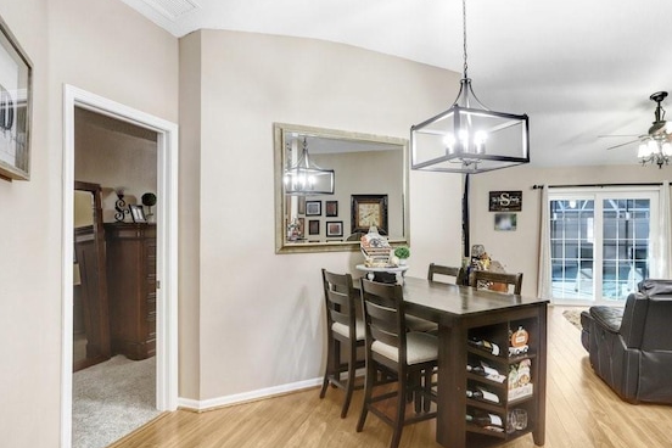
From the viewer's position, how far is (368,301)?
2278 millimetres

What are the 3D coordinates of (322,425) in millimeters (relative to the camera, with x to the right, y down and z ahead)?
(-84, 1277, 2413)

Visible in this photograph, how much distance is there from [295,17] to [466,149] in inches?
65.8

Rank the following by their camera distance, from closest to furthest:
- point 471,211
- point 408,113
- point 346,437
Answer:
1. point 346,437
2. point 408,113
3. point 471,211

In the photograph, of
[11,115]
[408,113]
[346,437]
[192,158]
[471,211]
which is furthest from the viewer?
[471,211]

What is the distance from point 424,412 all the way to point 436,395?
0.42 meters

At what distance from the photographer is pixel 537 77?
3528 mm

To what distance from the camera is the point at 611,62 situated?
3.17 meters

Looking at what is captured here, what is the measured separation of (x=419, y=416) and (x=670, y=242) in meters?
5.93

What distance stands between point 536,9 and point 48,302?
3353 mm

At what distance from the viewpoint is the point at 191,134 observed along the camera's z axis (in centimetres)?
272

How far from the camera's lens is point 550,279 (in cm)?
599

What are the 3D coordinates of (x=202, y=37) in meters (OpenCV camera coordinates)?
(-0.92, -1.30, 2.71)

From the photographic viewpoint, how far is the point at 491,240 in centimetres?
621

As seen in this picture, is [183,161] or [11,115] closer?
[11,115]

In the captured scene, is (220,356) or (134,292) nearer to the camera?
(220,356)

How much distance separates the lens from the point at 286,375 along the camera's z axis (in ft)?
9.54

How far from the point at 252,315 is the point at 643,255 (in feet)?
20.8

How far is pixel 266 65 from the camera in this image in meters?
2.85

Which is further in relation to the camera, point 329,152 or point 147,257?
point 147,257

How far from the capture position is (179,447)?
2245 mm

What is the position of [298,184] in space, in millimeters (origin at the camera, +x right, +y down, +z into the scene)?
(-279, -304, 2948)

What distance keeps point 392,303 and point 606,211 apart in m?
5.58
